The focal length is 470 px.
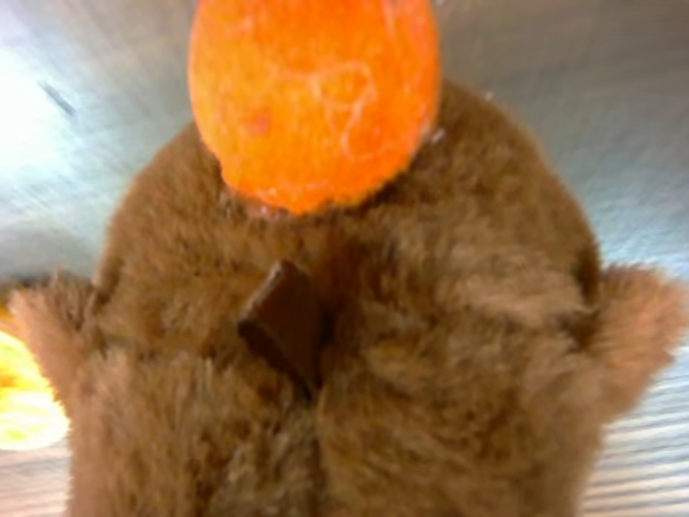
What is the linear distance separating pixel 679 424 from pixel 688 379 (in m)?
0.019

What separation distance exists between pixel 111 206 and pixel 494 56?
112 millimetres

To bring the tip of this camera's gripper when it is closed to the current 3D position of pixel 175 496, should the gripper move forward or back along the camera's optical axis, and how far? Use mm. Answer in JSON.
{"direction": "back", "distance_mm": 45}

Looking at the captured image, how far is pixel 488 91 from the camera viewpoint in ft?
0.383

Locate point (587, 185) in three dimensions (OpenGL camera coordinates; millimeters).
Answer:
(65, 19, -126)

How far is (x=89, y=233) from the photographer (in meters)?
0.137

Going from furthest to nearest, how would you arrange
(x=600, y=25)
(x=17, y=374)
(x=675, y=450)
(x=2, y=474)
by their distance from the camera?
1. (x=2, y=474)
2. (x=675, y=450)
3. (x=17, y=374)
4. (x=600, y=25)

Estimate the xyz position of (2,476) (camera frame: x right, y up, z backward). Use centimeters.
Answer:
(-14.2, -9.0, -18.7)

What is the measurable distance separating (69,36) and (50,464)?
163 mm

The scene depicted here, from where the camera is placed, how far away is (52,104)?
0.121 meters

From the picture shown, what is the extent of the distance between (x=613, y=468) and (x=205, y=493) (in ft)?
0.564

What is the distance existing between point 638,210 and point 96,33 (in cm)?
14.9

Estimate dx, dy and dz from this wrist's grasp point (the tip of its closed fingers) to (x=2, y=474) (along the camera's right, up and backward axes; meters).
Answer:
(-0.139, -0.055, -0.092)

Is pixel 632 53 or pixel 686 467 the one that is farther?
pixel 686 467

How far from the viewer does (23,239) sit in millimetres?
139

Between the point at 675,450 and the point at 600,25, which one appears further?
the point at 675,450

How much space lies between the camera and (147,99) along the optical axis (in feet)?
0.395

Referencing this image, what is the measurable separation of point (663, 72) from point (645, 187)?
2.9cm

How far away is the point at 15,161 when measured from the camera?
5.07 inches

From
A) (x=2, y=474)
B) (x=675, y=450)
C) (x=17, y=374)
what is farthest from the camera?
(x=2, y=474)

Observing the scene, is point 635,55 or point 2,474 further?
point 2,474

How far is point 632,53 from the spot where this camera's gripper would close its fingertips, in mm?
111

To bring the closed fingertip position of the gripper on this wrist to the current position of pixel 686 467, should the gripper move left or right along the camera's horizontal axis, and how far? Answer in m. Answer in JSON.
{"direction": "right", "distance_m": 0.125}

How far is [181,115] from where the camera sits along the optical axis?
0.122 metres

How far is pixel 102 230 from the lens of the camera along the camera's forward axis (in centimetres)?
13.7

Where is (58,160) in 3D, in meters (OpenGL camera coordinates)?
(-0.081, 0.028, -0.128)

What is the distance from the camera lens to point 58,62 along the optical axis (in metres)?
0.117
